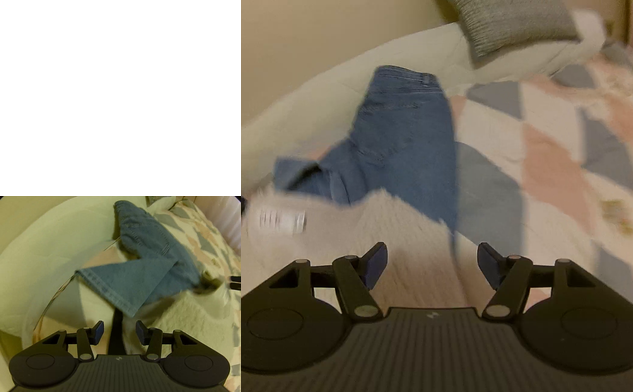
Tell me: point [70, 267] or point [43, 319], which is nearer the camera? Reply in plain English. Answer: Between point [70, 267] and point [43, 319], the lens is nearest to point [43, 319].
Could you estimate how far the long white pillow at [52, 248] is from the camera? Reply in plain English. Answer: The distance between the camera and the long white pillow at [52, 248] comes out to 23 cm.
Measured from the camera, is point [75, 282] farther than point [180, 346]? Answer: yes
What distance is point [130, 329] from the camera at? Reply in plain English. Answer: Measured from the camera, point [130, 329] is 21 cm away.
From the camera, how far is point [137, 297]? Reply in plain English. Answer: Point [137, 297] has a depth from the camera of 21 cm.
